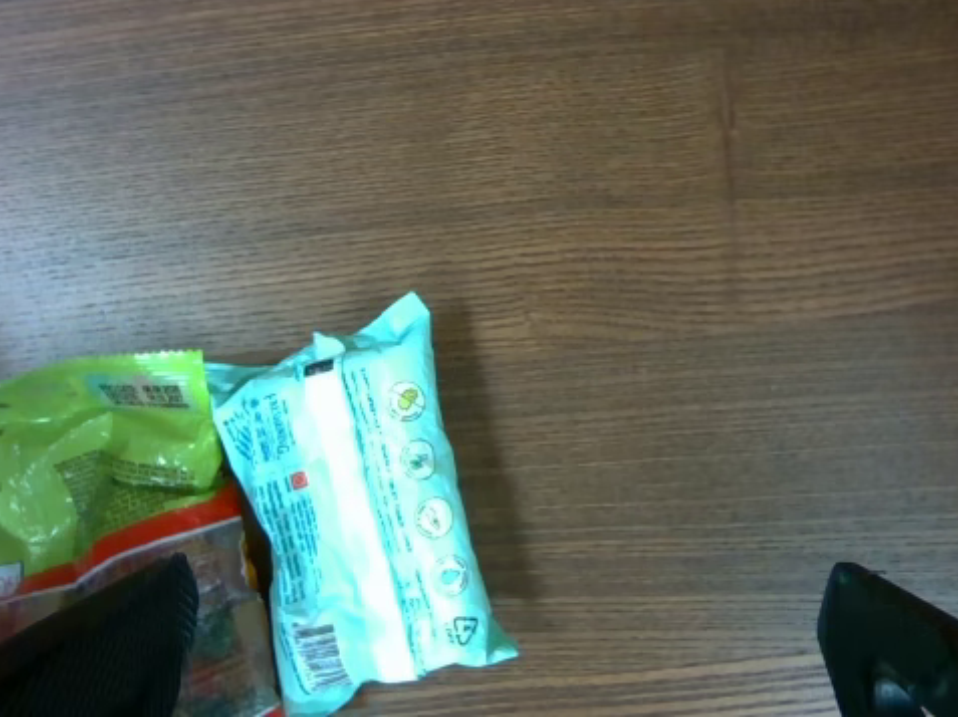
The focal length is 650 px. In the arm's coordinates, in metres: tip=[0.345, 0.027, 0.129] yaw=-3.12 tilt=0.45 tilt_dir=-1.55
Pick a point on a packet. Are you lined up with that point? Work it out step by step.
Packet: at (47, 483)
Where the gripper would land: (509, 460)
Error right in the picture ≈ -0.161 m
Error up in the picture ≈ -0.009 m
Picture right, in the arm's axes = (cos(yaw), sin(yaw)) = (cos(-3.12), sin(-3.12)) = (-1.000, -0.022)
Picture up, in the arm's axes = (-sin(yaw), cos(yaw)) = (0.022, -1.000)
Move = error right × picture right + error up × picture up = -0.161 × (-1.000, -0.022) + (-0.009) × (0.022, -1.000) = (0.161, 0.013) m
New position = tip + move = (0.345, 0.027) + (0.161, 0.013) = (0.506, 0.040) m
Length of the move = √(0.161² + 0.013²) = 0.162 m
Lined up (within 0.02 m)? 0.162 ≥ 0.02, so no
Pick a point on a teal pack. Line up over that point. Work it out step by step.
Teal pack: at (328, 418)
Where the gripper would land: (509, 460)
Error right in the picture ≈ -0.058 m
Error up in the picture ≈ 0.017 m
Picture right, in the arm's axes = (cos(yaw), sin(yaw)) = (cos(-3.12), sin(-3.12)) = (-1.000, -0.022)
Picture up, in the arm's axes = (-sin(yaw), cos(yaw)) = (0.022, -1.000)
Move = error right × picture right + error up × picture up = -0.058 × (-1.000, -0.022) + 0.017 × (0.022, -1.000) = (0.058, -0.016) m
New position = tip + move = (0.345, 0.027) + (0.058, -0.016) = (0.403, 0.011) m
Length of the move = √(0.058² + (-0.016)²) = 0.060 m
Lined up before the move (within 0.02 m)? 0.060 ≥ 0.02, so no
